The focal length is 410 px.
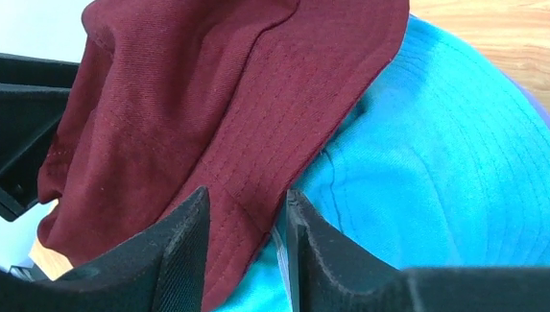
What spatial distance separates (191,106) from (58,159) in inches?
3.15

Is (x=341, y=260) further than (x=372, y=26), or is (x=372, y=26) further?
(x=372, y=26)

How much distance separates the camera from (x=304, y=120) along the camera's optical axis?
16.0 centimetres

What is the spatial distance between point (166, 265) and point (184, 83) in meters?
0.105

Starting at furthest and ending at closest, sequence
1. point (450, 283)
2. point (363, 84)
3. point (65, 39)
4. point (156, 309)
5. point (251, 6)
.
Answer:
point (65, 39)
point (251, 6)
point (363, 84)
point (156, 309)
point (450, 283)

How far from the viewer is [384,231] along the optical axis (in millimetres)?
164

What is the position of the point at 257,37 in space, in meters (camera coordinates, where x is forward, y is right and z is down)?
(0.174, -0.007, -0.050)

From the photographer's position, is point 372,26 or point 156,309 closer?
point 156,309

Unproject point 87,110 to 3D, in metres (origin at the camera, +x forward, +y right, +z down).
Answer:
(0.198, -0.091, -0.022)

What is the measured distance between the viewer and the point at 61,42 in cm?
79.0

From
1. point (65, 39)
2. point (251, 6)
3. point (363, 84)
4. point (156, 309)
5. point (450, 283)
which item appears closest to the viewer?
point (450, 283)

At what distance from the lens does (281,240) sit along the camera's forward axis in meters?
0.162

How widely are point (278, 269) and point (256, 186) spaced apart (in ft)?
0.117

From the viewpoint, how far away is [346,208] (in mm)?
163

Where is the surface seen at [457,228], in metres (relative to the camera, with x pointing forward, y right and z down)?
(0.170, 0.074, 0.030)

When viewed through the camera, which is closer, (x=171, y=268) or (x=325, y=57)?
(x=171, y=268)

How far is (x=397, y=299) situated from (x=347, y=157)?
0.429 feet

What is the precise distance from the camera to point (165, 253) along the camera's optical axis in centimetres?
8.8

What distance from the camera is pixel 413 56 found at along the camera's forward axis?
18.5 cm

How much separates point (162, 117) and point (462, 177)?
0.124m

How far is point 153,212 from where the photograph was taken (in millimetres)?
179

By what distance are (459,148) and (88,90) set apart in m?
0.170

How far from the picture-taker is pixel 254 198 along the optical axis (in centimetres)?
16.2
